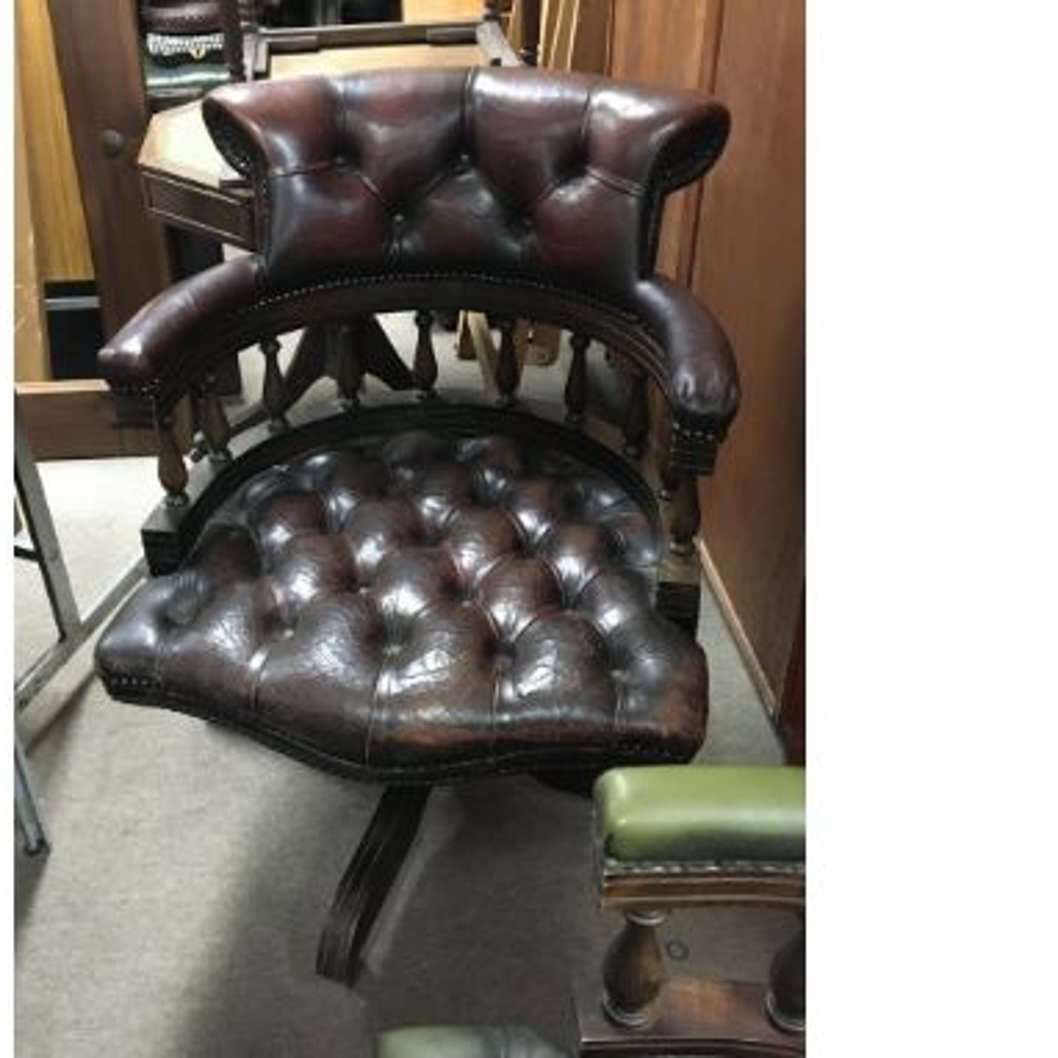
Q1. how wide would u say the brown leather chair at (422, 486) is
Reply in plain English.
A1. Probably around 0.55 m.

Q2. How long is the tufted leather backrest at (463, 170), as best you can tell? Reply in plain English.
A2. I'd put the tufted leather backrest at (463, 170) at 0.47 m.

Q3. How long is the leather seat cushion at (419, 616) from one end to the other? Reply in plain English.
A3. around 0.51 m

Q4. Determine the length of the brown leather chair at (422, 486). Reply in plain English.
A4. 0.87 m.

